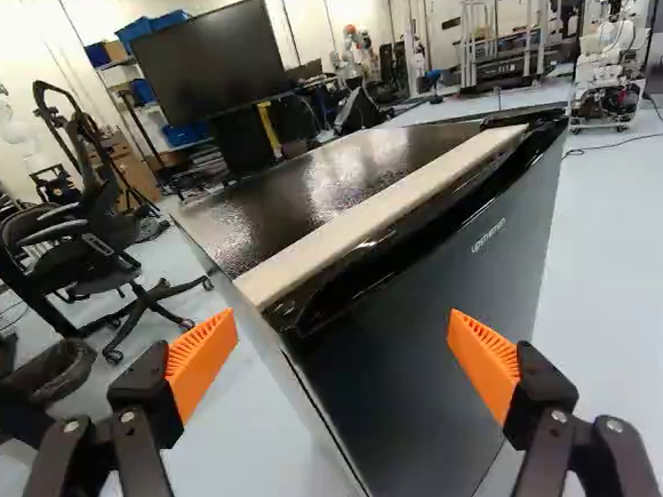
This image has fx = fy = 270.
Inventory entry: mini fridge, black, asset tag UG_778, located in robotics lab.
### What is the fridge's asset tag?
UG_778

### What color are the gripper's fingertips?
The gripper's fingertips are orange.

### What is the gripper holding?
The gripper isn't holding anything.

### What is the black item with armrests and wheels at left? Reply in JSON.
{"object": "office chair"}

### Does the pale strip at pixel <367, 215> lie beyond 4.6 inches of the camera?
Yes.

